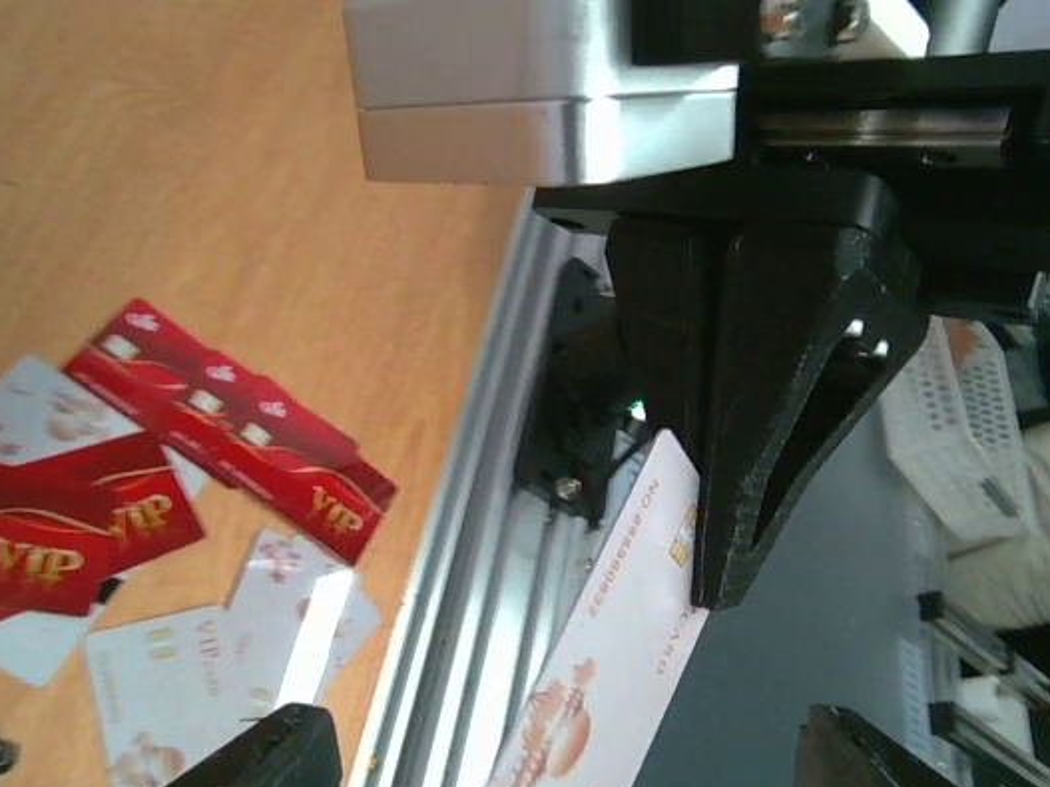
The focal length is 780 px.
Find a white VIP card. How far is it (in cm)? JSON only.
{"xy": [574, 752], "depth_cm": 14.2}
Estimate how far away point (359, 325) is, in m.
0.433
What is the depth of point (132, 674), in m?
0.303
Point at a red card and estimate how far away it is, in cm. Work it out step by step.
Position in the image: (20, 542)
Edge pixels: (7, 604), (24, 480)
Span in the image = sqrt((24 - 7)^2 + (604 - 480)^2) = 125 px
Physical span ≈ 4.8 cm
Depth = focal length * physical span / span in the image = 780 * 4.8 / 125 = 30.0 cm
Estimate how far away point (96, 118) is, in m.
0.367
